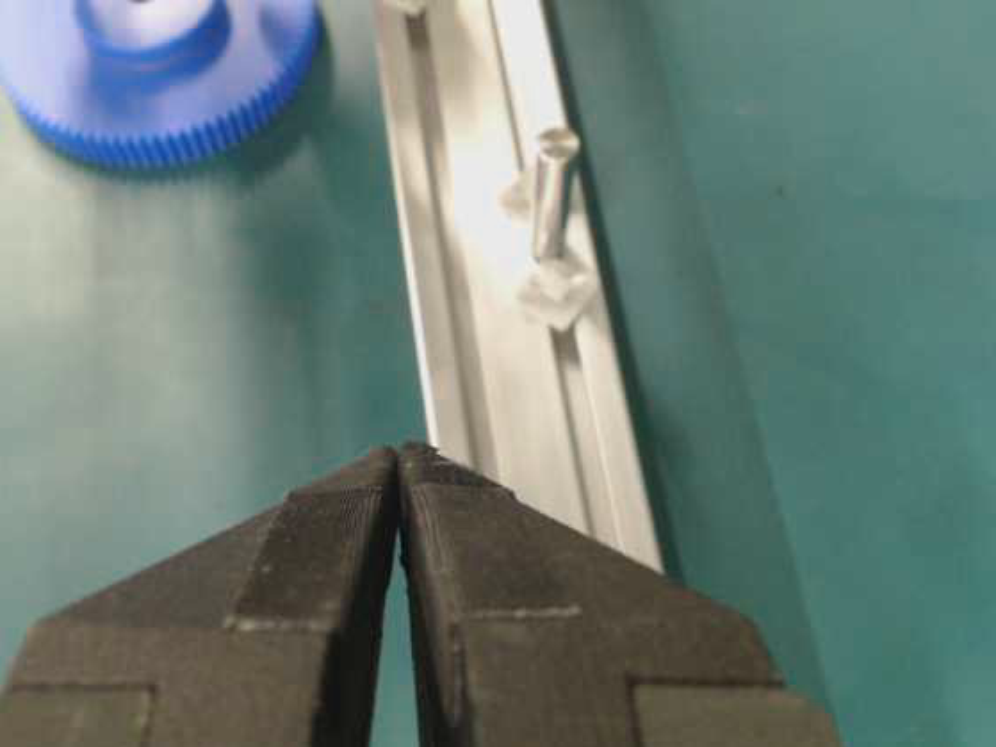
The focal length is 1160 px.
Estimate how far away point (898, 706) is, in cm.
32.7
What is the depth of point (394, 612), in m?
0.342
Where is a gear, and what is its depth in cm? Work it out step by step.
Location: (150, 72)
Edge pixels: (2, 85), (300, 85)
Apparent span = 300 - 2 = 298 px
True span ≈ 10.8 cm
Depth = focal length × true span / apparent span = 1160 × 10.8 / 298 = 42.0 cm
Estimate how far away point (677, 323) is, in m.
0.380
